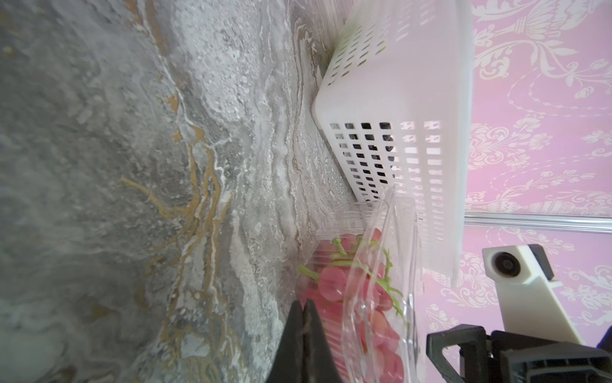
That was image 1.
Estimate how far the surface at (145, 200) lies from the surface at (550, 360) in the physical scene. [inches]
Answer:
9.7 inches
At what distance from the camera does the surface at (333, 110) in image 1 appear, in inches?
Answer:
6.5 inches
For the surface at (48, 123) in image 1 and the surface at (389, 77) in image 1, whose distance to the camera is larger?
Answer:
the surface at (389, 77) in image 1
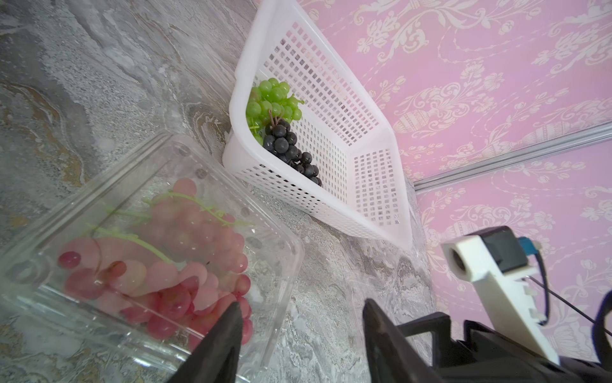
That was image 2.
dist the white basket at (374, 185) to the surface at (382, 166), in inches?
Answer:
1.8 inches
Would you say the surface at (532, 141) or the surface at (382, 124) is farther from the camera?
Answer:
the surface at (532, 141)
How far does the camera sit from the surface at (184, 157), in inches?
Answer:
9.3 inches
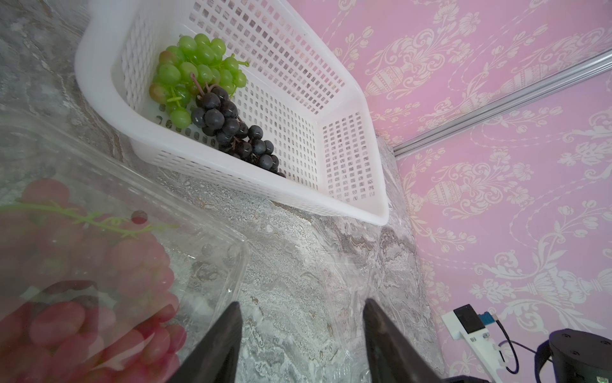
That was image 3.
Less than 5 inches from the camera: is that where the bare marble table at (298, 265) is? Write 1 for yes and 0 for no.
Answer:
0
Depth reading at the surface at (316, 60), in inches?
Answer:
13.9 inches
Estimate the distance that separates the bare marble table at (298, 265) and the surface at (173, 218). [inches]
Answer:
6.7 inches
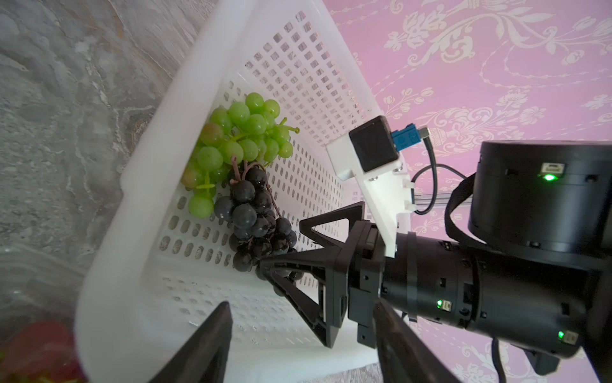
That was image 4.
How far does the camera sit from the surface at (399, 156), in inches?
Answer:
5.7 inches
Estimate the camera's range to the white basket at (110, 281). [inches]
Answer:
2.7 inches
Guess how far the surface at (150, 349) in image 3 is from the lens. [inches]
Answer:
5.3 inches
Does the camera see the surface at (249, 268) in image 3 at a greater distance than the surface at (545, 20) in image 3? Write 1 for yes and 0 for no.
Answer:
0
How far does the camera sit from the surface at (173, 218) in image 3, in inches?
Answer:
8.3 inches
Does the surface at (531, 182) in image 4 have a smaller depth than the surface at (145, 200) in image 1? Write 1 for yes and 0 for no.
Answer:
0
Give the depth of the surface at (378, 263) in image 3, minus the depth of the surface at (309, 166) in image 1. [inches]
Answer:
11.6 inches
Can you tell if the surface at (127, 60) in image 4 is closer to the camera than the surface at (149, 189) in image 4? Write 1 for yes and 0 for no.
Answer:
0
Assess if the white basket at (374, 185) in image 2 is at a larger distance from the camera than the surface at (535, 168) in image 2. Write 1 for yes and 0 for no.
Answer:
0
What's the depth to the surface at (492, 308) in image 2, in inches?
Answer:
7.1 inches
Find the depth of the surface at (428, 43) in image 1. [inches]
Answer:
4.3 inches
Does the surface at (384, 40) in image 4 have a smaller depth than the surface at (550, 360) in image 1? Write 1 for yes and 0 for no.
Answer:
0
